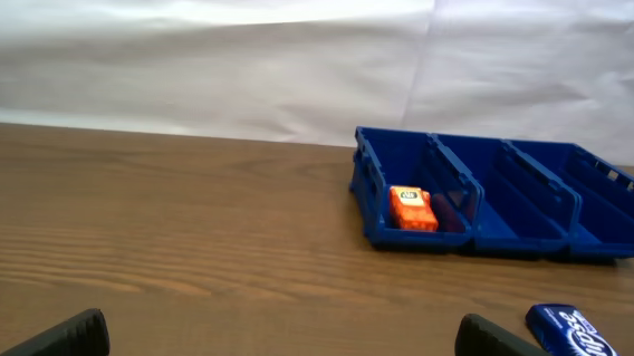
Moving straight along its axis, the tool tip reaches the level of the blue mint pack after 143 millimetres.
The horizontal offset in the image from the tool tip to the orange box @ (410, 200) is 128 millimetres to the right.
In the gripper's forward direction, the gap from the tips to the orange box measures 287 millimetres.
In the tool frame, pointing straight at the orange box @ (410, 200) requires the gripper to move down.
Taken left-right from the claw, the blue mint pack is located 217 millimetres to the right.
